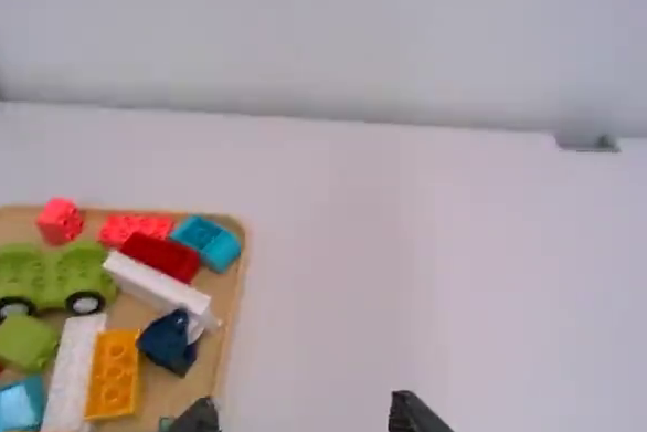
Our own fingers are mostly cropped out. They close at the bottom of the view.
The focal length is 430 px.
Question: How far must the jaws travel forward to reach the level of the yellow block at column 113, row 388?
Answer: Approx. 0.153 metres

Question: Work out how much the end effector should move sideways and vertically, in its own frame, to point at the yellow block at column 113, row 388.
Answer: Left: 0.129 metres and down: 0.133 metres

